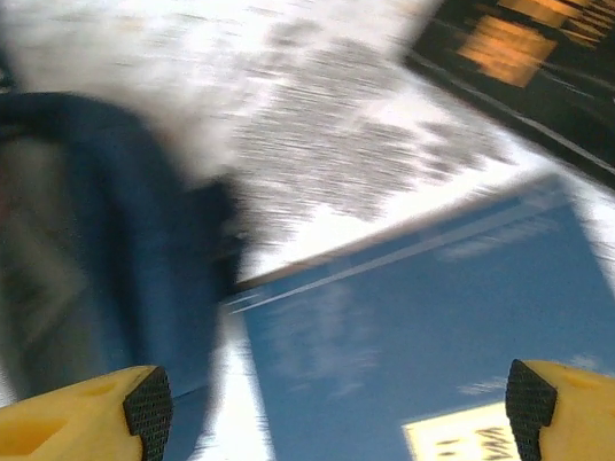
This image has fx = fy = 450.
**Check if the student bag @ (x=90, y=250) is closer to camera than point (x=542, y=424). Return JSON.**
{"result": false}

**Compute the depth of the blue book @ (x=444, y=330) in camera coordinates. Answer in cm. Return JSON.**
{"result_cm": 20.9}

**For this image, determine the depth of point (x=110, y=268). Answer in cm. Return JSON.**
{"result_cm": 22.8}

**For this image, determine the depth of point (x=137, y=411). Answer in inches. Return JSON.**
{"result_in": 3.3}

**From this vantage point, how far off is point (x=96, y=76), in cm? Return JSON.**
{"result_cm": 33.9}

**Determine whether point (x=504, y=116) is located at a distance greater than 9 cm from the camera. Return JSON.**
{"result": true}

